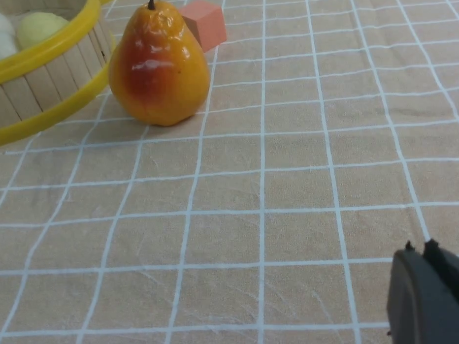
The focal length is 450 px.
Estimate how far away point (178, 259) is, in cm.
26.7
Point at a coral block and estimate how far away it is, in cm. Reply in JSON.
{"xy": [202, 13], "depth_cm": 42.9}
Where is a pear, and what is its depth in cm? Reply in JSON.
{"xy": [158, 64], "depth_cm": 32.0}
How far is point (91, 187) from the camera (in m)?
0.324
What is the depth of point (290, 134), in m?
0.339
